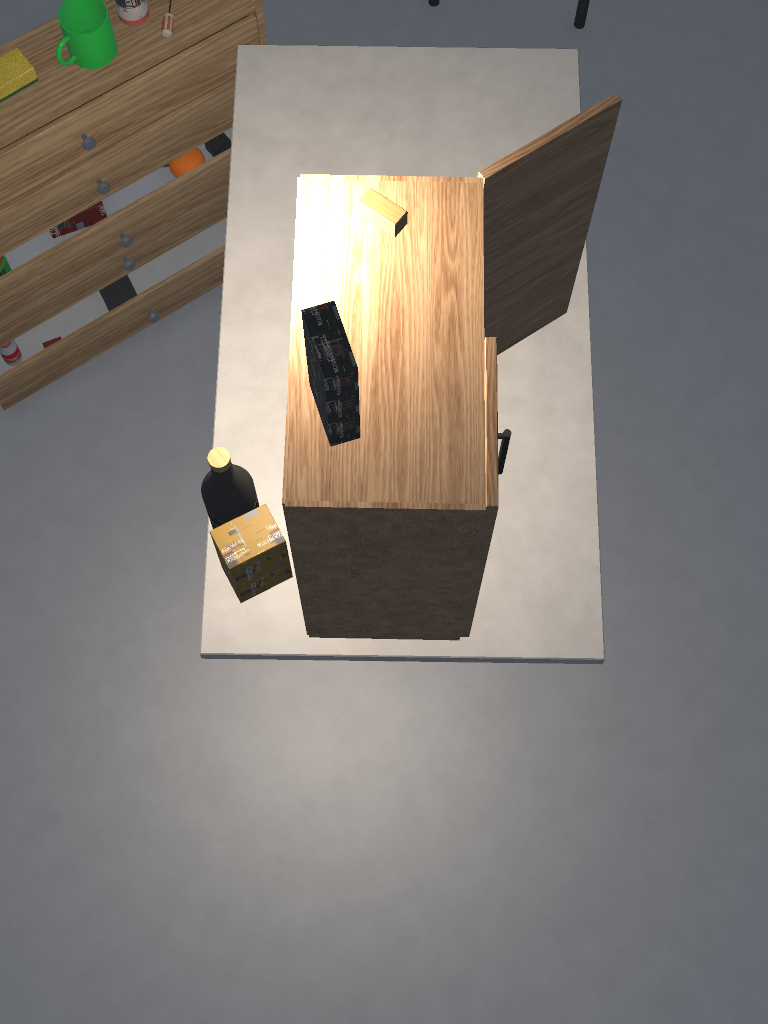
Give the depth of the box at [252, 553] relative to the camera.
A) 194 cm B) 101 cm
A)
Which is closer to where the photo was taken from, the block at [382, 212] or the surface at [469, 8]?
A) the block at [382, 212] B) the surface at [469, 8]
A)
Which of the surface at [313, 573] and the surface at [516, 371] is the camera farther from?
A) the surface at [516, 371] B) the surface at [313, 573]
A)
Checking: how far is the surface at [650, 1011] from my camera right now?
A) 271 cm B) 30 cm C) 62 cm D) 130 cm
A)
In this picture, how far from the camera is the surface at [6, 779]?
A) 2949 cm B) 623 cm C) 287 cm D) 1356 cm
C)
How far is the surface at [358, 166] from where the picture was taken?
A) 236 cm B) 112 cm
A)
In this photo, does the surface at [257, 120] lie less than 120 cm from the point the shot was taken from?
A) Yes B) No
B)
